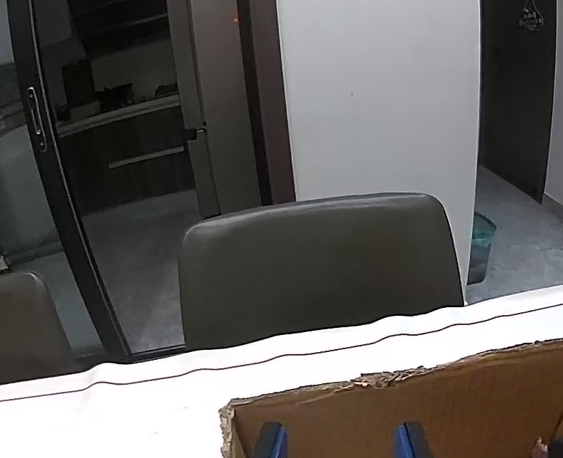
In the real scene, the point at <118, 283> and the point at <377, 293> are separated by 6 feet, point to point.
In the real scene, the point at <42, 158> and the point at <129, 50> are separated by 7 feet, point to point.
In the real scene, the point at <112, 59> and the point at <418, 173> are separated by 9 feet, point to point.
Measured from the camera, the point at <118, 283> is 7 feet away.
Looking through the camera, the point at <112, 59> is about 10 feet away.
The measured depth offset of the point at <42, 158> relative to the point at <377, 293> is 2 feet.
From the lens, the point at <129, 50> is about 10 feet away.
